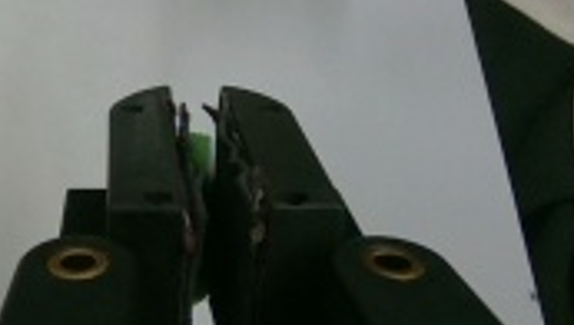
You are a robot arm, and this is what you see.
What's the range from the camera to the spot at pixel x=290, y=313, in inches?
3.3 inches
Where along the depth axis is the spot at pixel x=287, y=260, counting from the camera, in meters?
0.081 meters
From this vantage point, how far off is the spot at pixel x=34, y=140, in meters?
0.220 meters
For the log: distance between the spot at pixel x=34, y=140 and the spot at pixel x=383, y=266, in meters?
0.168 meters
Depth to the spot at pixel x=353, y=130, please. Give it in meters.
0.255 meters
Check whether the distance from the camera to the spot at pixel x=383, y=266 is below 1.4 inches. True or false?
False
